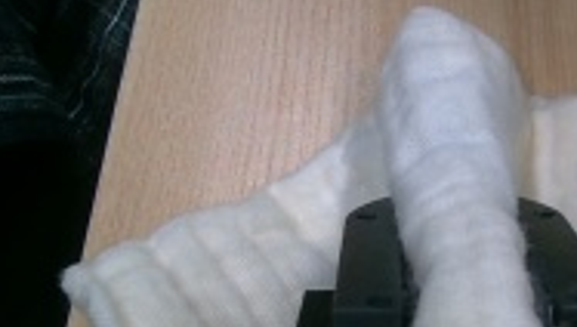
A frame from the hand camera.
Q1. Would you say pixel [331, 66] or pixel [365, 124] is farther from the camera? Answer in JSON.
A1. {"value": "pixel [331, 66]"}

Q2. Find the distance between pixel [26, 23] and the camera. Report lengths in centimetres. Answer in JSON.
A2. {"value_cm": 24.1}

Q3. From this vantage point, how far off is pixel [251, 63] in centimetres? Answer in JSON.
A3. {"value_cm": 14.4}

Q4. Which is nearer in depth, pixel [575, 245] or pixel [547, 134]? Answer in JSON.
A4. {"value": "pixel [575, 245]"}

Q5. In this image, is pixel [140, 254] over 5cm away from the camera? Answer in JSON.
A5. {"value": true}

